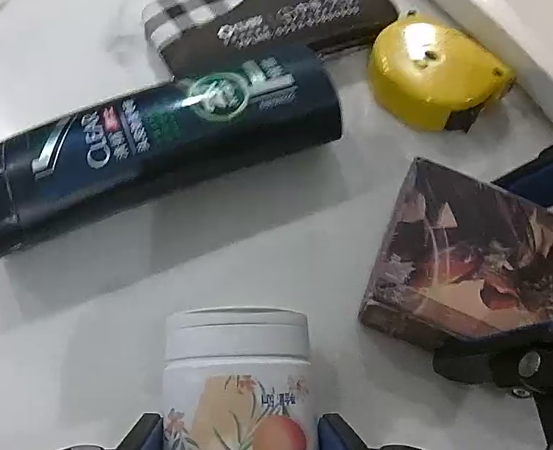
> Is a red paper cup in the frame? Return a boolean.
false
> Taking 7 cm as the threshold, is the surface at (12, 304) beyond it from the camera? Return a boolean.
true
> What depth would a depth sensor at the camera report for the surface at (261, 213)?
19.6 cm
> Locate the white floral-printed bottle and estimate the distance from the camera (centimetres).
(236, 445), 12.8 cm
> Locate the black-and-plaid rectangular case and estimate the distance from the camera (centimetres).
(270, 15), 21.5 cm
